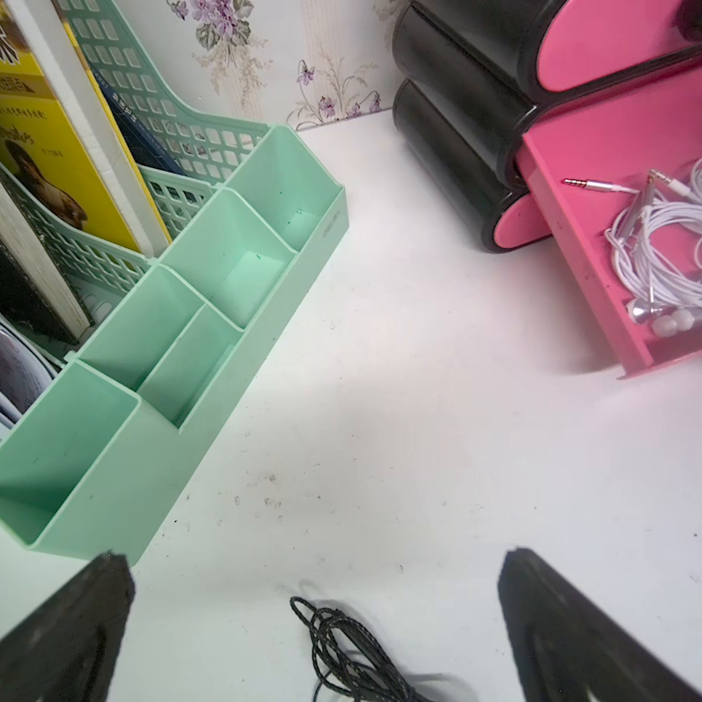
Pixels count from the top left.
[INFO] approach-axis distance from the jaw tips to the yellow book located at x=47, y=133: 10.5 in.
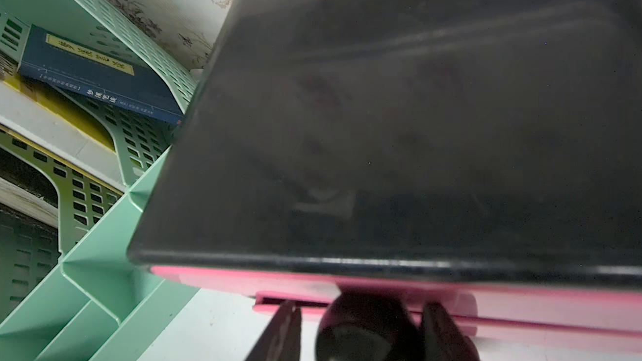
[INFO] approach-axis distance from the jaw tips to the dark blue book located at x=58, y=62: 10.8 in.
